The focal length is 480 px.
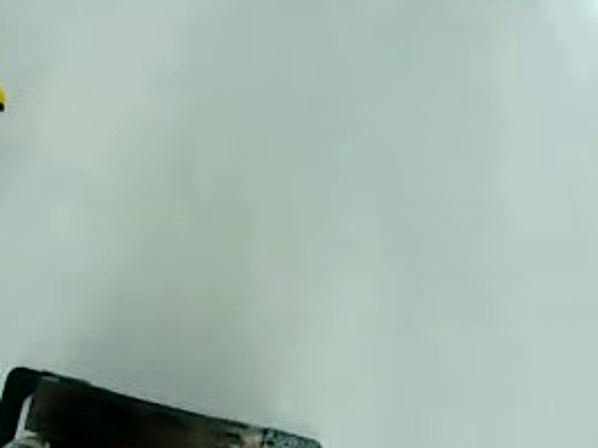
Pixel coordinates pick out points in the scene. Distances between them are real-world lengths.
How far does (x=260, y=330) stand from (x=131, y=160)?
0.106 m

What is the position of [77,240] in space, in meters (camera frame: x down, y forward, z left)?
(0.006, 0.201, 0.101)

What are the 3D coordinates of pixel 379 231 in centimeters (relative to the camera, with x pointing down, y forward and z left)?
(0.3, 22.9, -3.9)

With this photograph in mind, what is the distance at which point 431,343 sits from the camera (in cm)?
20.9

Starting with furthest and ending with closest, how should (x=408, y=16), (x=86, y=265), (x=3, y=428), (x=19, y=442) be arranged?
(x=408, y=16) → (x=86, y=265) → (x=3, y=428) → (x=19, y=442)

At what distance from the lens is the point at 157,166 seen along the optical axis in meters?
0.224

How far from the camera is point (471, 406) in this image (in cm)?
19.9

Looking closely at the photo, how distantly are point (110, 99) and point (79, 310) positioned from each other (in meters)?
0.119

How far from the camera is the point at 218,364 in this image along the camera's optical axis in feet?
0.618

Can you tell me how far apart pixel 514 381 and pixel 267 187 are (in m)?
0.154

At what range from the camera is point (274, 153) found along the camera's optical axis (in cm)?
23.8

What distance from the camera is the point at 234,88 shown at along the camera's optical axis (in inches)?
9.98

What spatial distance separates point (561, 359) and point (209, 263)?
189mm

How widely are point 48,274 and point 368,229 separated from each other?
0.499 ft

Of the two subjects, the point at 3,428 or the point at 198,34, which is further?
the point at 198,34

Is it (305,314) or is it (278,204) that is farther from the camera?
(278,204)

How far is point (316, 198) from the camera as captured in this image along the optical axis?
0.231 metres

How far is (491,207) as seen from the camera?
0.249 meters

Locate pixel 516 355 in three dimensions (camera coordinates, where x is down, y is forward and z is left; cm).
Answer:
(6.0, 21.4, -11.1)

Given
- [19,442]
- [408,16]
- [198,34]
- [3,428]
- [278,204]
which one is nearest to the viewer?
[19,442]

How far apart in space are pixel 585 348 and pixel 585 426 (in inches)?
1.68

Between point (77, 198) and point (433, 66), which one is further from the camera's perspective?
point (433, 66)

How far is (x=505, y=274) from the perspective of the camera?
232 mm
